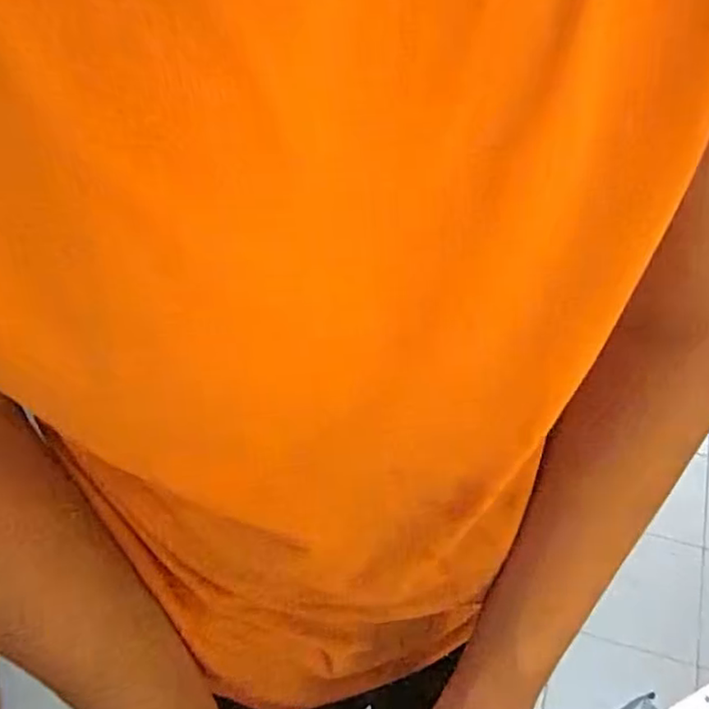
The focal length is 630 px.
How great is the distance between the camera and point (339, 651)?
38.6 cm

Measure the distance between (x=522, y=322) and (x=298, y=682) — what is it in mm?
287

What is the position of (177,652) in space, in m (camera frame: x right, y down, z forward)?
(-0.101, 0.174, 0.363)

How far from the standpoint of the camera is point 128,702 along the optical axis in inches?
13.36

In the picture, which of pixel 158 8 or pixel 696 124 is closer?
pixel 158 8

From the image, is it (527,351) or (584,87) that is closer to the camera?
(584,87)

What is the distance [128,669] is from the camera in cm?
34.6

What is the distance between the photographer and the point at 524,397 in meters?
0.268

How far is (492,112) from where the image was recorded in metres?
0.194

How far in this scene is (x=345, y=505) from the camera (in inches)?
11.90

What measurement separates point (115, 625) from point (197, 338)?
0.681ft

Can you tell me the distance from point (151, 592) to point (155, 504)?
0.071 m

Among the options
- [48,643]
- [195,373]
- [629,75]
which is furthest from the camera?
[48,643]

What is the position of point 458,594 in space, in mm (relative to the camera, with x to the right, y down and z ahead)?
(61, 140, 346)

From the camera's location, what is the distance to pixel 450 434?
28.3 cm

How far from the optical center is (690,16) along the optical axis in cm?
18.0

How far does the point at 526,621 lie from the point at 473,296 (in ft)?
0.652

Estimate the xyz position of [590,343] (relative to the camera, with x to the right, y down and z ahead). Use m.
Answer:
(0.097, -0.003, 0.252)

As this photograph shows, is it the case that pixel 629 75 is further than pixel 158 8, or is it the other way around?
pixel 629 75

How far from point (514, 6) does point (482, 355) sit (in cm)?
12.3

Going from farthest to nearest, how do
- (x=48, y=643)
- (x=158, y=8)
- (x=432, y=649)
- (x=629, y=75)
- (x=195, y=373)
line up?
(x=432, y=649), (x=48, y=643), (x=195, y=373), (x=629, y=75), (x=158, y=8)

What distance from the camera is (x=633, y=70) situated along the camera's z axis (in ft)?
0.618

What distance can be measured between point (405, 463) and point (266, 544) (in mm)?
85
